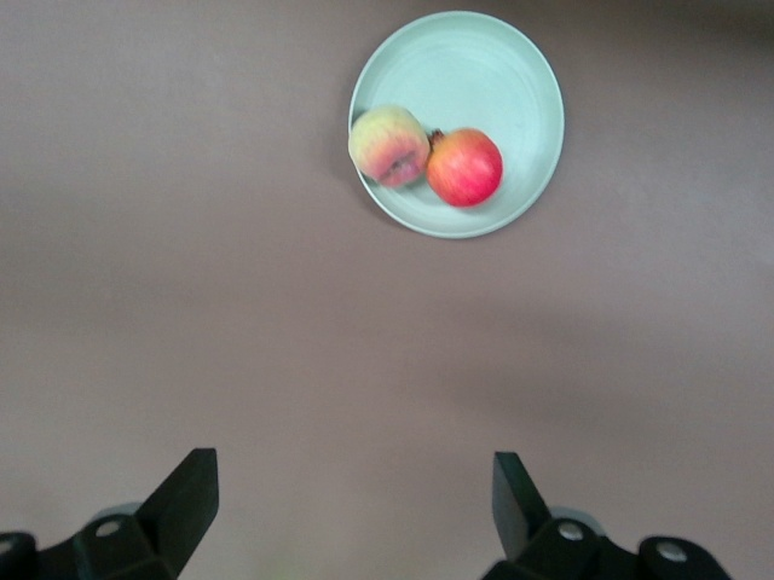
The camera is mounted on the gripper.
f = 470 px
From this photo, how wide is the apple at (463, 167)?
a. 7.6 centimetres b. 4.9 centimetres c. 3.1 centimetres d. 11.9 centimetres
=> a
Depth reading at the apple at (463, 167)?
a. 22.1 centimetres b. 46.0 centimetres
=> b
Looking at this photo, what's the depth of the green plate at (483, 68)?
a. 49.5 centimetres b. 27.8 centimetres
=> a
